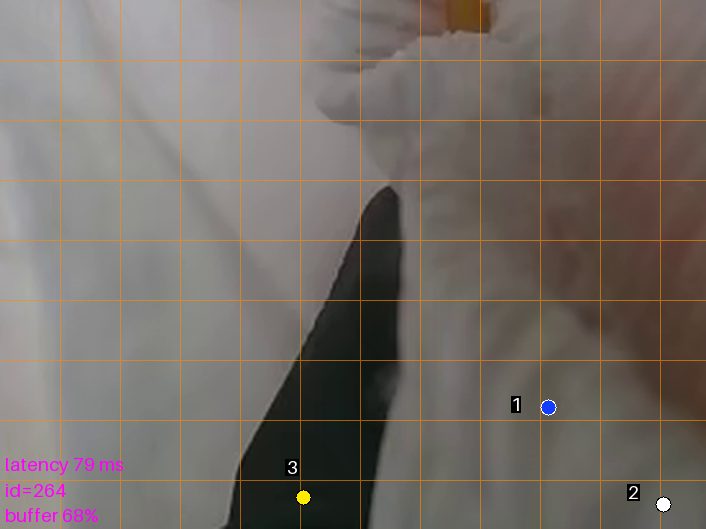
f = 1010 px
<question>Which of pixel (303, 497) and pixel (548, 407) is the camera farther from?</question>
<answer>Pixel (548, 407)</answer>
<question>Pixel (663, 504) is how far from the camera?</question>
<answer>0.086 meters</answer>
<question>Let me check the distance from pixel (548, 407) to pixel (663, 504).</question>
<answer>0.013 meters</answer>
